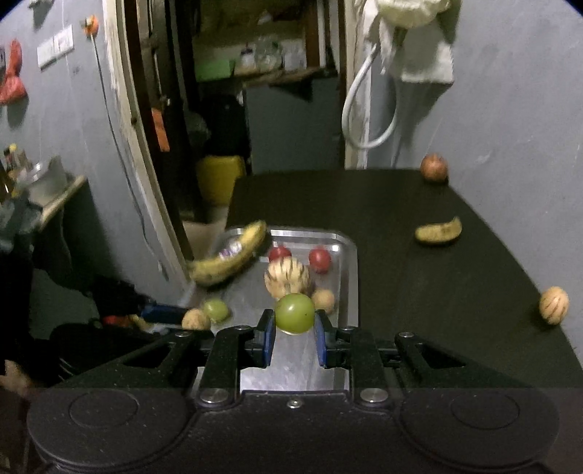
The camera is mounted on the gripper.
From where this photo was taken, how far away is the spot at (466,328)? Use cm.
I'd estimate 27.4 cm.
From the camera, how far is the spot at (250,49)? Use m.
Approximately 1.598 m.
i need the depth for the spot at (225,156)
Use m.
Its depth is about 1.671 m.
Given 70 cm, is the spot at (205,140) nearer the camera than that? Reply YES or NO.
NO.
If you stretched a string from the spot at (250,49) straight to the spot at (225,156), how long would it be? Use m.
My estimate is 0.879 m.
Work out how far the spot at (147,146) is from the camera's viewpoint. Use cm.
80.1 cm, roughly.
